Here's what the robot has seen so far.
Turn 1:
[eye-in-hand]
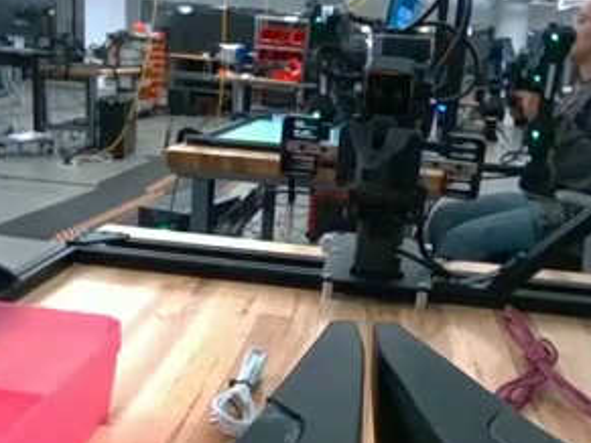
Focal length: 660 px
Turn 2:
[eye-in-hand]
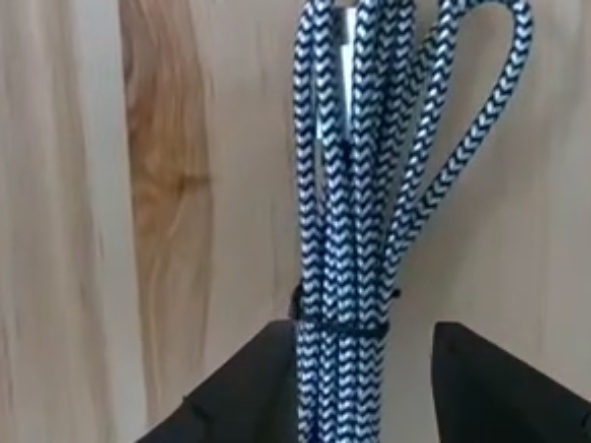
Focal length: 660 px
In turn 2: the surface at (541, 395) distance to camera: 77 mm
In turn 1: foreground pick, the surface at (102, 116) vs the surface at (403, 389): The surface at (403, 389)
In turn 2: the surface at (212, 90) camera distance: 129 mm
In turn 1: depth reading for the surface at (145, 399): 496 mm
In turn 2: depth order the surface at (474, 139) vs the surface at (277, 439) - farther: The surface at (474, 139)
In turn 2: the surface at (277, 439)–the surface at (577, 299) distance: 94 mm
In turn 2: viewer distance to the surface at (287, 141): 132 mm
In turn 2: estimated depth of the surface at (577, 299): 145 mm
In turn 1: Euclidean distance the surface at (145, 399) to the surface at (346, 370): 444 mm
